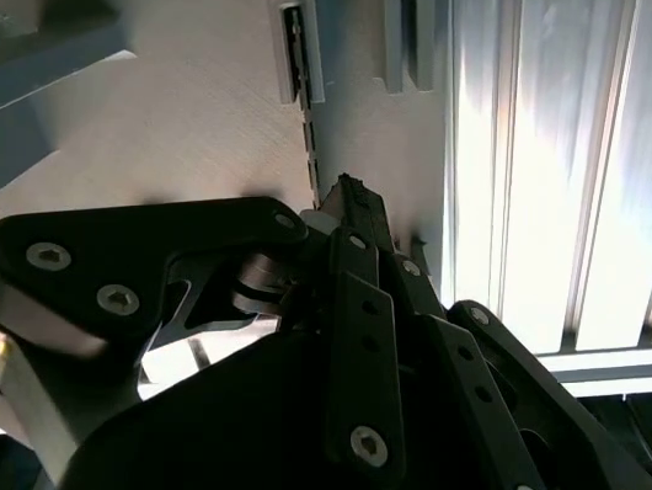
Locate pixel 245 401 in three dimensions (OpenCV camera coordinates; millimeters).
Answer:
(-12, 23, 73)

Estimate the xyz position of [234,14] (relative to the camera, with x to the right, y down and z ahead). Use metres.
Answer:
(-0.032, -0.082, 0.171)

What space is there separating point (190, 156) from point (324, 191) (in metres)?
0.057

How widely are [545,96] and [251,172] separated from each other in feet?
0.394

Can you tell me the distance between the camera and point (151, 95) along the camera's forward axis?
186 millimetres

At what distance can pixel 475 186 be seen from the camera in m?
0.209

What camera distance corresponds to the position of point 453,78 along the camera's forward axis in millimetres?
186

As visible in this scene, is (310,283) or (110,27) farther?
(110,27)

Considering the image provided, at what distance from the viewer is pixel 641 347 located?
0.258 meters

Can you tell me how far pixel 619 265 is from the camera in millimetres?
229

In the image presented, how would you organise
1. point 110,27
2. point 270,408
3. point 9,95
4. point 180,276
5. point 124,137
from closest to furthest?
point 270,408 → point 180,276 → point 9,95 → point 110,27 → point 124,137

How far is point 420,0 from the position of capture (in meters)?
0.146

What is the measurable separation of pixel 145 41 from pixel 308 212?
0.318ft

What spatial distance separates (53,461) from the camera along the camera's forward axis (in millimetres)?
71

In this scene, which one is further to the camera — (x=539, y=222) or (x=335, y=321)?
(x=539, y=222)

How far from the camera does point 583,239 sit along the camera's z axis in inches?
8.74

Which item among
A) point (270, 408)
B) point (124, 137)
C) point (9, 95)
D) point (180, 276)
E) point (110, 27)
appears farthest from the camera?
point (124, 137)

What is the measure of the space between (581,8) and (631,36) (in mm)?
23

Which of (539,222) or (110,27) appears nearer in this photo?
(110,27)

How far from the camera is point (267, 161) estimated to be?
0.656 feet

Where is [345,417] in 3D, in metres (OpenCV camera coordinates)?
(0.003, 0.024, 0.068)

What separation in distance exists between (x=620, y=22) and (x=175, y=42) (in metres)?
0.161

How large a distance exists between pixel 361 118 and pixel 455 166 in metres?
0.046
